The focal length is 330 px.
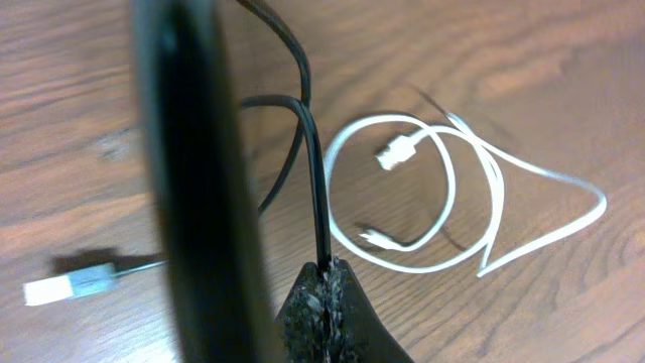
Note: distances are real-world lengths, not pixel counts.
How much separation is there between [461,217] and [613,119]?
0.194 m

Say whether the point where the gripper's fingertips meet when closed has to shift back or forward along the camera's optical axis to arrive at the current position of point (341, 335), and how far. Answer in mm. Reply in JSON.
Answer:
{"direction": "back", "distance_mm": 33}

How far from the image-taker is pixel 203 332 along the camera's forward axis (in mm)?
187

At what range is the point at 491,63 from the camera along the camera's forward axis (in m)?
0.268

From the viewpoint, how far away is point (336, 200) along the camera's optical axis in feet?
0.723

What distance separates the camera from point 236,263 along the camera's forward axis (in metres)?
0.197

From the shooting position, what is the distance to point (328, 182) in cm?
21.9

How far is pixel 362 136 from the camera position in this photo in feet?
0.755

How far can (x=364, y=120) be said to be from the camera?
0.231 metres

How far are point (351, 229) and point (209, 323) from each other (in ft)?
0.342

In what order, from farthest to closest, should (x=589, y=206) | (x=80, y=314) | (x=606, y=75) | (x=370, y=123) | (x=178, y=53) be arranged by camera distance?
1. (x=606, y=75)
2. (x=589, y=206)
3. (x=370, y=123)
4. (x=178, y=53)
5. (x=80, y=314)

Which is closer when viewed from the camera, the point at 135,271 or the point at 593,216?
the point at 135,271

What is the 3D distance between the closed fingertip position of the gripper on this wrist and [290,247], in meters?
0.117

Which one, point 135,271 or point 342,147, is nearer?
point 135,271

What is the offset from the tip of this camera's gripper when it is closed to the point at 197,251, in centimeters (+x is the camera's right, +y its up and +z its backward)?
(-7.2, -0.7, -9.8)

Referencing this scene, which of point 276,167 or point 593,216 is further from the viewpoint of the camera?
point 593,216

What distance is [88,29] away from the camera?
18.9 centimetres

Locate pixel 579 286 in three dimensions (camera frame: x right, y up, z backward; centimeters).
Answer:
(21.7, -8.9, -27.0)

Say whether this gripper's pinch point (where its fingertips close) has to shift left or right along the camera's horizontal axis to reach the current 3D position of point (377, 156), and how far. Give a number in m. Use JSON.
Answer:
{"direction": "right", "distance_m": 0.041}

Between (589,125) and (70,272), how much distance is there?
407mm

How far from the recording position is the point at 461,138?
253mm

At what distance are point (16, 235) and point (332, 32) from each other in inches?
8.79

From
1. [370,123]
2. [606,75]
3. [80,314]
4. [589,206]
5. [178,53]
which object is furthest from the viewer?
[606,75]

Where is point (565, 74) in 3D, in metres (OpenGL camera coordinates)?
(0.221, 0.095, -0.290)

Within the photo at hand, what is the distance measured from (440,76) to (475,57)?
39 mm

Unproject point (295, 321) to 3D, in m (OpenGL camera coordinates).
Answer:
(-0.005, -0.030, -0.068)

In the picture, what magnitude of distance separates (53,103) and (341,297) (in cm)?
19.8
